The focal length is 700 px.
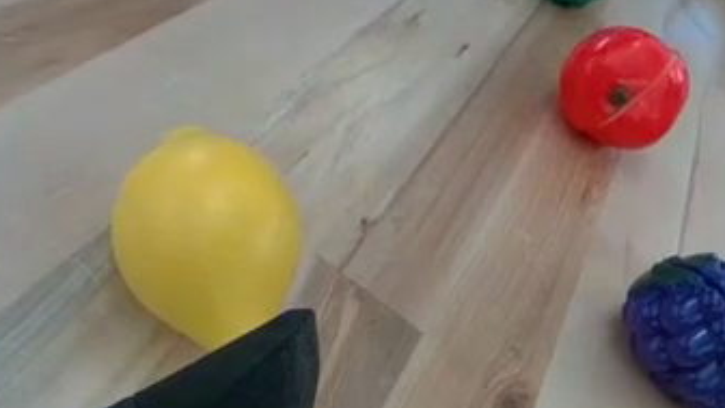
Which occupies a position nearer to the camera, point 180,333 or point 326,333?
point 180,333

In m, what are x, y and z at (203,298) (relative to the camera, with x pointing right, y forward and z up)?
(-0.034, 0.160, -0.021)

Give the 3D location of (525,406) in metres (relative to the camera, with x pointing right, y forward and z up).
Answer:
(0.052, 0.218, -0.065)

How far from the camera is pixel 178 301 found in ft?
0.528

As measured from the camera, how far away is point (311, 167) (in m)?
0.240

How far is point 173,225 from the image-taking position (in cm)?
16.0

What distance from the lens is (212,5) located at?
0.878 feet

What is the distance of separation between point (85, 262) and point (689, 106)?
0.369m

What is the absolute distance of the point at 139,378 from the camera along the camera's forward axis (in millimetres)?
173

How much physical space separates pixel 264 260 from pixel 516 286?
116mm

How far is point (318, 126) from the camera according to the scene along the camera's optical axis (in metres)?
0.254

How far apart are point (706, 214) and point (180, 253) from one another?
0.290 metres

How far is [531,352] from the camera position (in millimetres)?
233

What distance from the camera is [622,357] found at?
0.252 metres

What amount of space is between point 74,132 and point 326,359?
0.095 metres

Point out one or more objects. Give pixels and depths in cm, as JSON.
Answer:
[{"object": "yellow lemon", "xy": [206, 234], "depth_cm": 15.9}]

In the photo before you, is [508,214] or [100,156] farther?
[508,214]

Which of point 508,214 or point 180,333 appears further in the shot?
point 508,214
